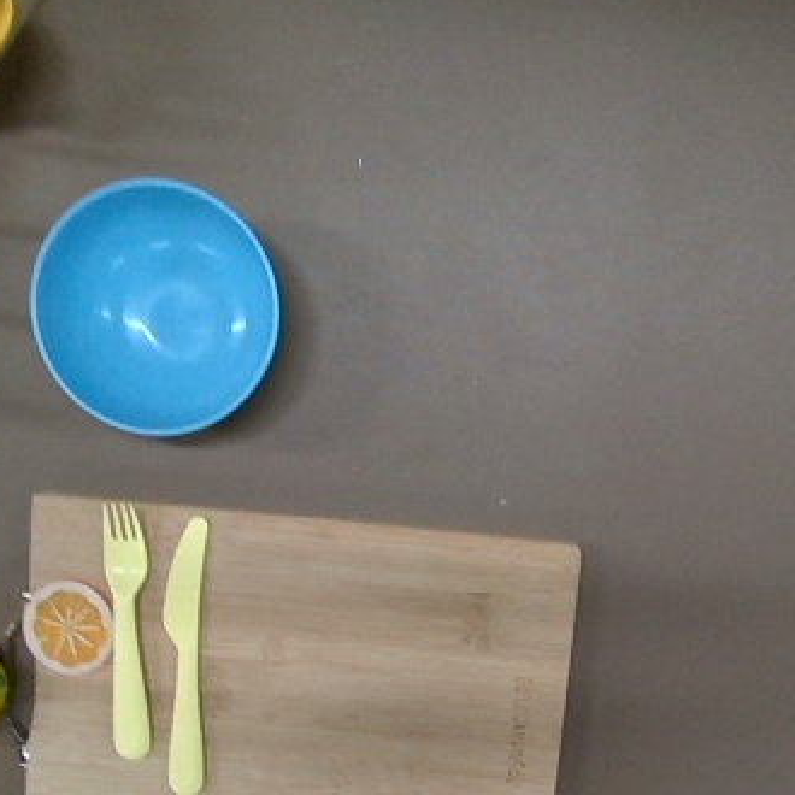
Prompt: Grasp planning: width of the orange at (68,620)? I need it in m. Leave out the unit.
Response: 0.055

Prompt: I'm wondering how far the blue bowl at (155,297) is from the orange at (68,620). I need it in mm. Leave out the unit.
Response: 200

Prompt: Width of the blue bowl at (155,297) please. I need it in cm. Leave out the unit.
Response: 13.1

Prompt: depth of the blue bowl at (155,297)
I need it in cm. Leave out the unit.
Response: 53.7

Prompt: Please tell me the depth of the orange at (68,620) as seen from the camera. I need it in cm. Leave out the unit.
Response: 56.1

